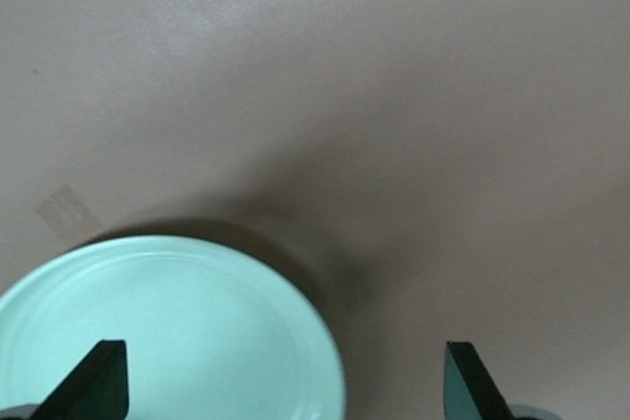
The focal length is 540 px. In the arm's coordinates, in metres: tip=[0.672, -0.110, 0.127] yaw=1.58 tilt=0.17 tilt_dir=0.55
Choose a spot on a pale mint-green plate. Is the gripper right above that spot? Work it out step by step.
Pale mint-green plate: at (238, 380)
Going straight down, the gripper lands at: (280, 208)
Error right in the image ≈ -0.028 m
Error up in the image ≈ -0.100 m
Image right, in the arm's axes = (cos(yaw), sin(yaw)) = (cos(1.58), sin(1.58)) = (-0.009, 1.000)
Image up, in the arm's axes = (-sin(yaw), cos(yaw)) = (-1.000, -0.009)
Move = error right * image right + error up * image up = -0.028 * (-0.009, 1.000) + (-0.100) * (-1.000, -0.009) = (0.100, -0.027) m
Goal = tip + move = (0.672, -0.110) + (0.100, -0.027) = (0.772, -0.137) m
Length of the move = sqrt(0.100^2 + (-0.027)^2) = 0.104 m
Lined up (within 0.02 m)? 0.104 >= 0.02, so no
